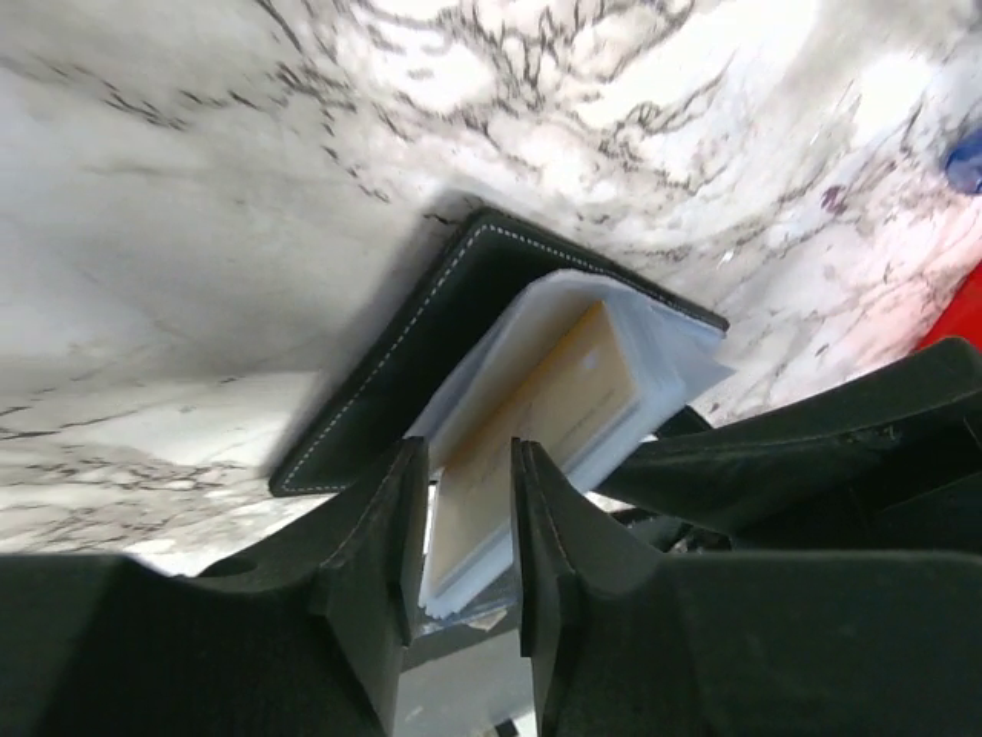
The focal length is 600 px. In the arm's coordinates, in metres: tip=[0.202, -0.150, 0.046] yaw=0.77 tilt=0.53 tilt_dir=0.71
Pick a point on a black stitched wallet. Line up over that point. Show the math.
Black stitched wallet: at (401, 340)
Where the gripper would land: (422, 379)
Offset right in the image ≈ -0.005 m
Offset up in the image ≈ 0.017 m
Image right, in the arm's axes = (cos(yaw), sin(yaw)) = (cos(0.77), sin(0.77)) = (0.718, 0.696)
Image up, in the arm's axes = (-sin(yaw), cos(yaw)) = (-0.696, 0.718)
Move = offset right * image right + offset up * image up = -0.005 * (0.718, 0.696) + 0.017 * (-0.696, 0.718) = (-0.015, 0.009) m
Target = tip + move = (0.202, -0.150) + (-0.015, 0.009) = (0.187, -0.141) m
Distance to move = sqrt((-0.015)^2 + 0.009^2) = 0.017 m
Lined up to begin with (within 0.02 m)? 0.017 < 0.02, so yes
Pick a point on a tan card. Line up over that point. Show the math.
Tan card: at (540, 415)
Where the gripper would land: (422, 379)
Offset right in the image ≈ 0.023 m
Offset up in the image ≈ -0.004 m
Image right, in the arm's axes = (cos(yaw), sin(yaw)) = (cos(0.77), sin(0.77)) = (0.718, 0.696)
Image up, in the arm's axes = (-sin(yaw), cos(yaw)) = (-0.696, 0.718)
Move = offset right * image right + offset up * image up = 0.023 * (0.718, 0.696) + (-0.004) * (-0.696, 0.718) = (0.019, 0.013) m
Target = tip + move = (0.202, -0.150) + (0.019, 0.013) = (0.221, -0.137) m
Distance to move = sqrt(0.019^2 + 0.013^2) = 0.023 m
Lined up to begin with (within 0.02 m)? 0.023 >= 0.02, so no
